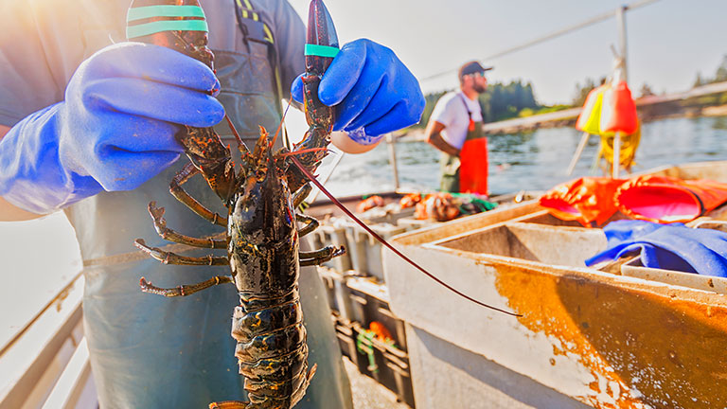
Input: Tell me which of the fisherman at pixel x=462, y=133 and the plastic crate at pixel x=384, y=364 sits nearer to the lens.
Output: The plastic crate
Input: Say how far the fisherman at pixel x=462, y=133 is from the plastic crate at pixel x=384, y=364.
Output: 1.403 m
